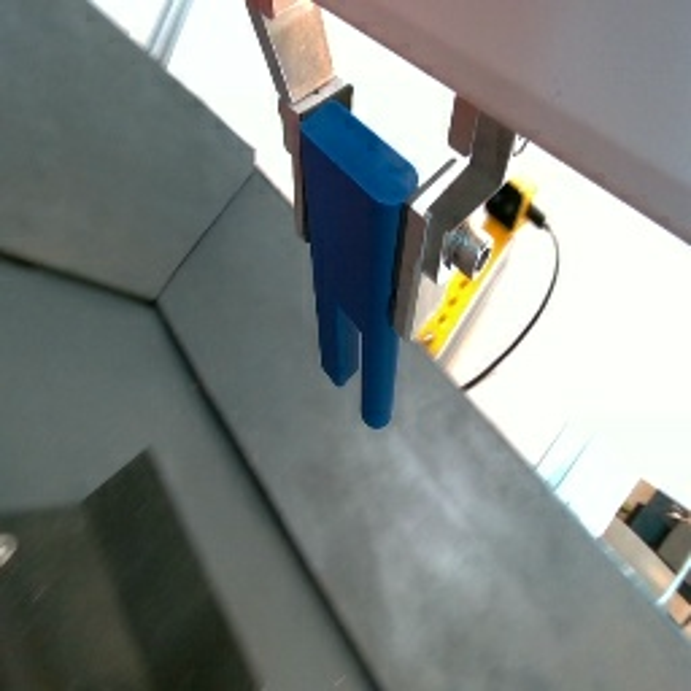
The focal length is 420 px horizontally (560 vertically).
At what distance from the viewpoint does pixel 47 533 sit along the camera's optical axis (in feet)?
0.68

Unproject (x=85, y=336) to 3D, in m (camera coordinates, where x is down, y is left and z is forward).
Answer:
(-0.007, 0.209, 0.347)

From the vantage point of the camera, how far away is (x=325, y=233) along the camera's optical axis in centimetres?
13.5

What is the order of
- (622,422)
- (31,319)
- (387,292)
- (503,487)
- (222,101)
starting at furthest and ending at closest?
(222,101)
(622,422)
(503,487)
(31,319)
(387,292)

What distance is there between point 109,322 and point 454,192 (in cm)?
36.8

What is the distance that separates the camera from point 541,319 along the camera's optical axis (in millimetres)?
484

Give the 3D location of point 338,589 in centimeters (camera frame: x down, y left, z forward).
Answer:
(13.6, -0.1, 31.7)

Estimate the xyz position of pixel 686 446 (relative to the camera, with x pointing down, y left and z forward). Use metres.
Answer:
(0.070, -0.331, 0.397)

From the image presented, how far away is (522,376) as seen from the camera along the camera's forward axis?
0.49 m

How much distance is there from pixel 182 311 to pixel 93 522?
0.25 meters

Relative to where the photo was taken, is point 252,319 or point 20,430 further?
point 252,319

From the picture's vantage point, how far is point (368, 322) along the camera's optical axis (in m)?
0.14

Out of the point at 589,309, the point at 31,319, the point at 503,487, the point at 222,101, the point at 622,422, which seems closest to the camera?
the point at 31,319

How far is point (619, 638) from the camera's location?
1.025 ft

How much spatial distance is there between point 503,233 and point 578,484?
210mm

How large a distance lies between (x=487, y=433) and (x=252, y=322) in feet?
0.82

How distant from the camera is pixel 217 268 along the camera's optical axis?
486 mm

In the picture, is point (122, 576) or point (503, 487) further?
point (503, 487)

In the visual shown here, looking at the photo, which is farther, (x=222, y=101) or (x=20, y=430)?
(x=222, y=101)

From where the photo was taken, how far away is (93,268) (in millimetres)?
397

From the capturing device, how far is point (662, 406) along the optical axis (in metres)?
0.41

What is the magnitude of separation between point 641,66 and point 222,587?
0.28 meters

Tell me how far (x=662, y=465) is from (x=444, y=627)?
262mm
